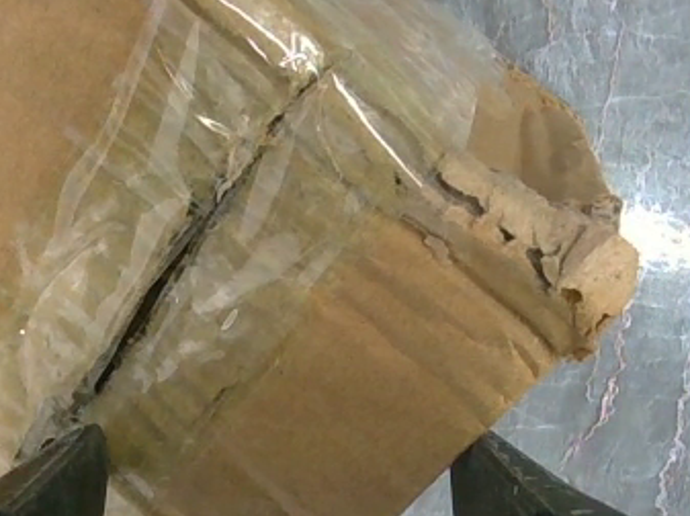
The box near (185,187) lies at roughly 12cm from the camera.
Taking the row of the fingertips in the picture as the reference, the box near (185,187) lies above it.
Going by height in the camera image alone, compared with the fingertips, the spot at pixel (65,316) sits higher.
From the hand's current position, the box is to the left.
